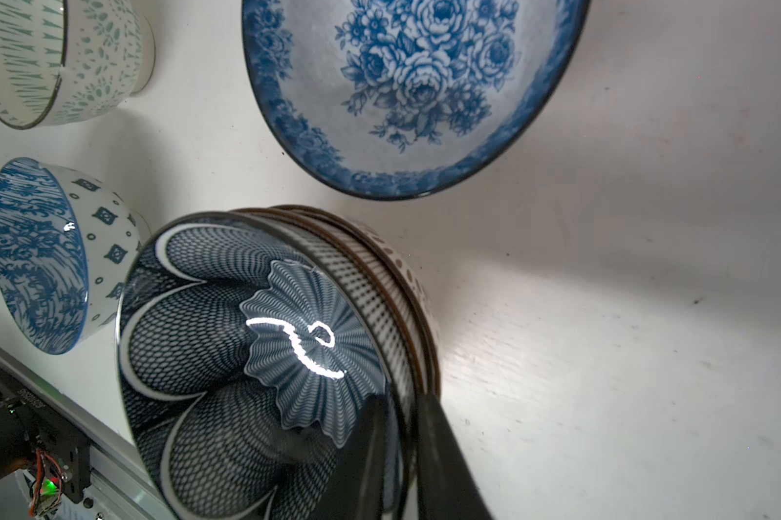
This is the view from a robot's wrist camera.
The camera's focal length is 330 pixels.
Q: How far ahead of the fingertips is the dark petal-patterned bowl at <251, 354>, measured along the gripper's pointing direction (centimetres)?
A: 4.6
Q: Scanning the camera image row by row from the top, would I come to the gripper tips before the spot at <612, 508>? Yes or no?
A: Yes.
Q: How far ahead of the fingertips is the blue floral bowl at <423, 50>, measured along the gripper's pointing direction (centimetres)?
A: 9.7
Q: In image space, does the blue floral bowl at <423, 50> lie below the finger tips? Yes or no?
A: No.
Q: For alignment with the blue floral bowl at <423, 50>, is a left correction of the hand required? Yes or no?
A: No.
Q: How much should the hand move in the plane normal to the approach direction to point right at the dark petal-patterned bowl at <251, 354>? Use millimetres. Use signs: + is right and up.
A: -65, -28
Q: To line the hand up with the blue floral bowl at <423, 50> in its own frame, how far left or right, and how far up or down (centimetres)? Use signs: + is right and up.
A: 1.2, 8.7
